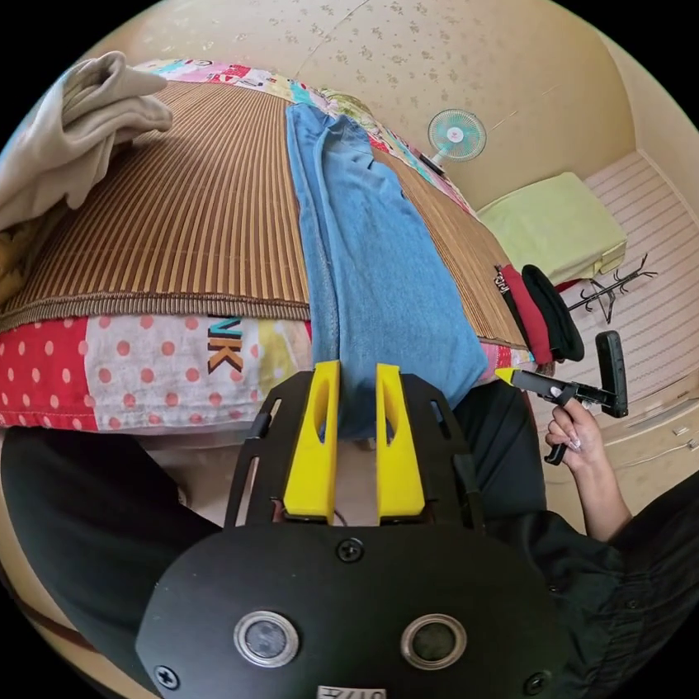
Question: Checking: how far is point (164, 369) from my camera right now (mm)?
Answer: 142 mm.

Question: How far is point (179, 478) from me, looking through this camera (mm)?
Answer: 590 mm.

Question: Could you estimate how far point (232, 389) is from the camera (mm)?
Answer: 174 mm.

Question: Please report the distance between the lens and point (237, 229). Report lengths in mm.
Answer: 212 mm.

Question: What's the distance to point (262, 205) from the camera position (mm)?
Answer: 250 mm.

